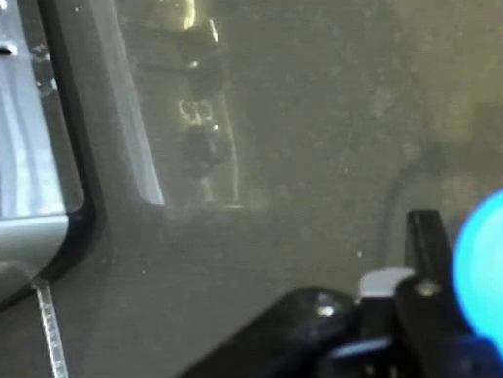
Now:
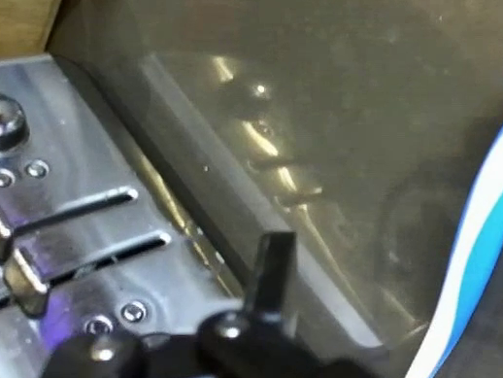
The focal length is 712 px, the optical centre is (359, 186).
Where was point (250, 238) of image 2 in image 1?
[93, 81]
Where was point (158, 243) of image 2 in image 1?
[4, 52]
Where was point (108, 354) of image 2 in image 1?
on the gripper
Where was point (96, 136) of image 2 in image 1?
out of view
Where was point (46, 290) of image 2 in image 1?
out of view
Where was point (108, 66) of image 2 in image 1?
out of view
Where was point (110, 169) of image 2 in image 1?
out of view
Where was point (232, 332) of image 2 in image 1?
on the gripper
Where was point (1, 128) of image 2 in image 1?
out of view
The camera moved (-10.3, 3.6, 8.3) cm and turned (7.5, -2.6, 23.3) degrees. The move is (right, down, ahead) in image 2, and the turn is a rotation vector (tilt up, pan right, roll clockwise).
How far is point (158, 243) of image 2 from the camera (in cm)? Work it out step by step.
Match in image 1: (4, 52)
Lens distortion: small
Corrected for the turn = (4, 52) rotated by (-7.5, 2.6, -23.3) degrees = (39, 286)
Disparity in x = 39 − 158 = -119 px
Pixels from centre = 39 − 359 = -320 px
Depth = (focal length × move right − pixels from centre × move ahead) ÷ disparity = (712 × (-10.3) − (-320) × 8.3) ÷ (-119) = (-7333.6 − (-2656)) ÷ (-119) = -4677.6 ÷ (-119) = 39.3 cm
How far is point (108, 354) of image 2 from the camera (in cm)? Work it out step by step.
Match in image 1: it moves with the camera, so can't triangulate
Depth by eye ≈ 10.5 cm
